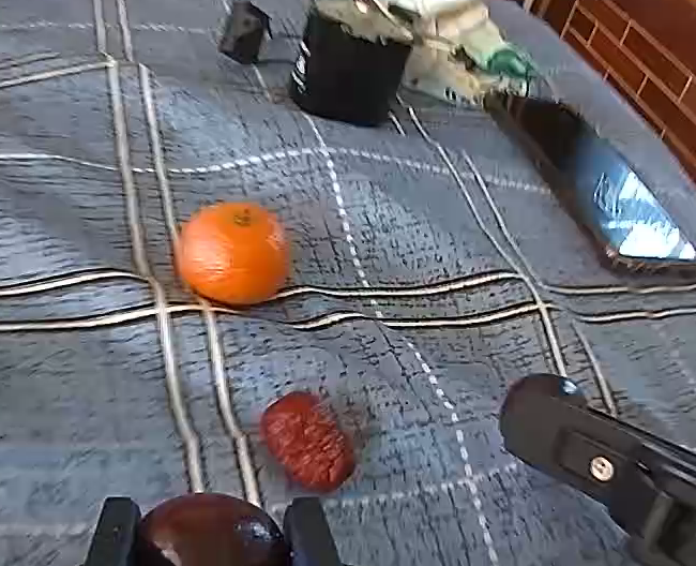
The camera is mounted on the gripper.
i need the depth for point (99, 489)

6 inches.

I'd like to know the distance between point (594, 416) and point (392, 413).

3 inches.

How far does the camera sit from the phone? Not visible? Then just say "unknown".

14 inches.

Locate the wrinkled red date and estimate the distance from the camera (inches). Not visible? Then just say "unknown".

(308, 442), 7 inches

